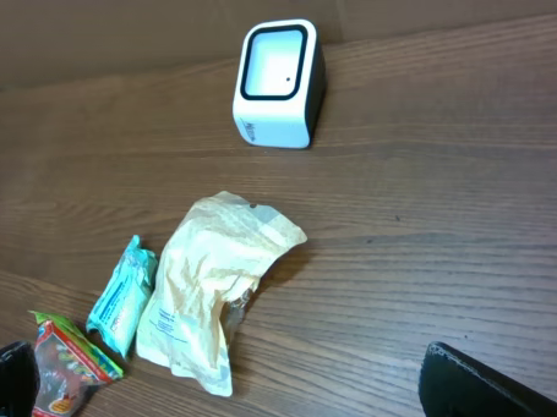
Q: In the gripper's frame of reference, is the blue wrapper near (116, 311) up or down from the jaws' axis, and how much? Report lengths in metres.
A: down 0.212 metres
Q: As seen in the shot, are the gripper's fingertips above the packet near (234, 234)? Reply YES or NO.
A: NO
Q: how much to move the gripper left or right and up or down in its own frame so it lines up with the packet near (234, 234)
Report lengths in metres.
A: right 0.006 metres and down 0.110 metres
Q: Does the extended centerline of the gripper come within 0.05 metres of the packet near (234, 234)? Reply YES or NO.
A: NO
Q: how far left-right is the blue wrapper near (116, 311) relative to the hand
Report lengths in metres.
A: left 0.127 metres
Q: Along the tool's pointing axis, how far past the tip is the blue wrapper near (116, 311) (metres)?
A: approx. 0.293 metres
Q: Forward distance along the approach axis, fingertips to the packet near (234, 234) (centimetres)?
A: approx. 28.6 centimetres
